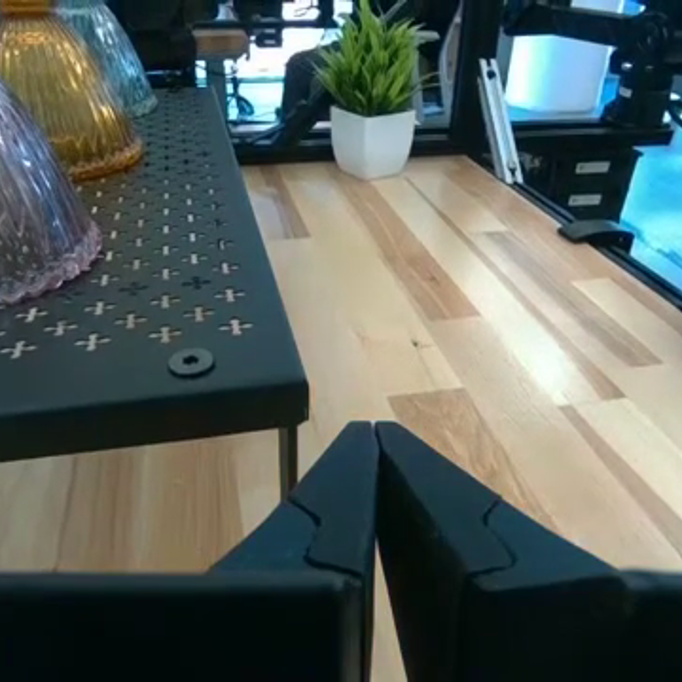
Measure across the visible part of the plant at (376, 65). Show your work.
Real span ≈ 10.3 cm
Edge pixels: (335, 44), (418, 86)
Span in pixels = sqrt((418 - 335)^2 + (86 - 44)^2) = 93 px
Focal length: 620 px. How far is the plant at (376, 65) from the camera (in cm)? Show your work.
Distance = focal length * real span / span in pixels = 620 * 10.3 / 93 = 68.7 cm
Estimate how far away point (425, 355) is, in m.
0.423
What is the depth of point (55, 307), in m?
0.185
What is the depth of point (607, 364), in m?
0.413
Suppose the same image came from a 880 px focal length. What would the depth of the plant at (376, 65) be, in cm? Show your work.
Distance = focal length * real span / span in pixels = 880 * 10.3 / 93 = 97.5 cm
